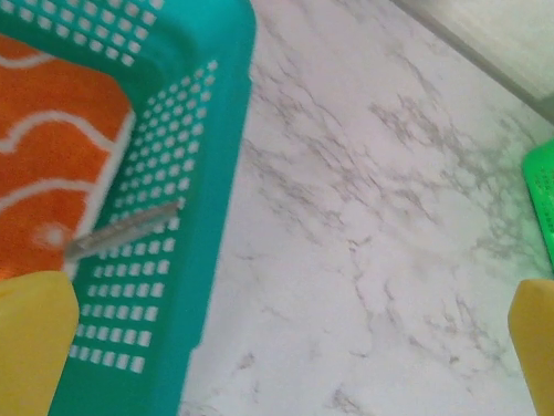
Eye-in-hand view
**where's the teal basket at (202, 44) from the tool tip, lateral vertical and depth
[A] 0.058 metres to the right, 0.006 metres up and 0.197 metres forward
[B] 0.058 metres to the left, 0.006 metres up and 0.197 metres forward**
[B] 0.058 metres to the left, 0.006 metres up and 0.197 metres forward

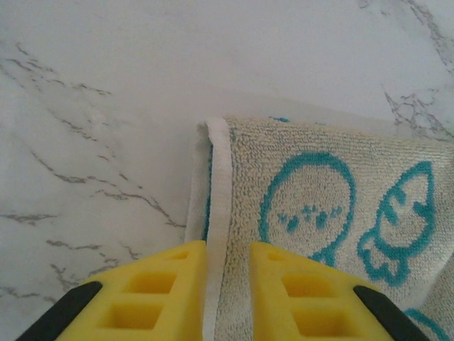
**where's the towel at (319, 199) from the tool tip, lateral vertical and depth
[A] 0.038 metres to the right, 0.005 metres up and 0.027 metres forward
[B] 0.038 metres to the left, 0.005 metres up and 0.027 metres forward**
[A] 0.038 metres to the right, 0.005 metres up and 0.027 metres forward

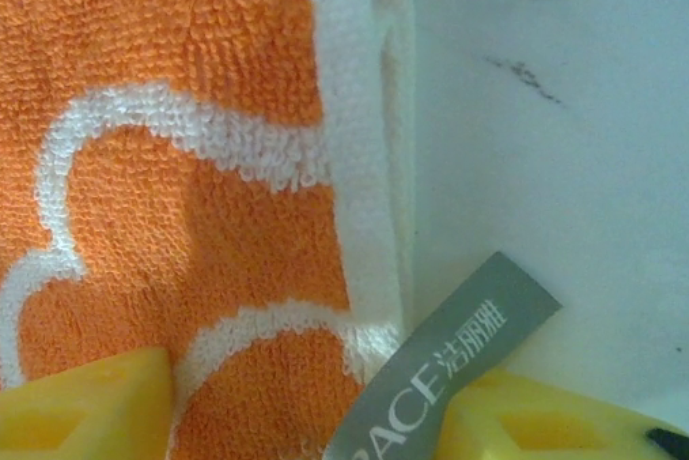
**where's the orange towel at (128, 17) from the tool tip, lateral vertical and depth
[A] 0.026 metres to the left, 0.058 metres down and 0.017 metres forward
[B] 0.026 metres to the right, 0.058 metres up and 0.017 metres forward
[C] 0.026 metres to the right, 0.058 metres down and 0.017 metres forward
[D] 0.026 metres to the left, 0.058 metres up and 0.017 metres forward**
[D] 0.026 metres to the left, 0.058 metres up and 0.017 metres forward

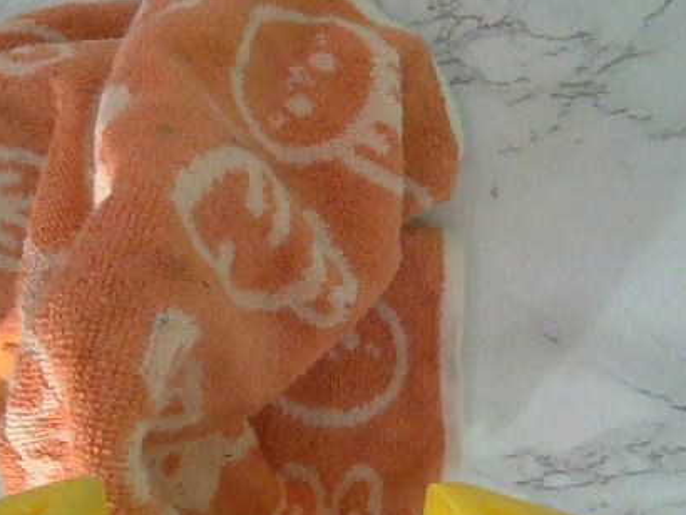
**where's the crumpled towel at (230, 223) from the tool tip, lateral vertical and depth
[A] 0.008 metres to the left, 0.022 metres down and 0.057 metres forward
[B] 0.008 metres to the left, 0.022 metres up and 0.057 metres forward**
[B] 0.008 metres to the left, 0.022 metres up and 0.057 metres forward

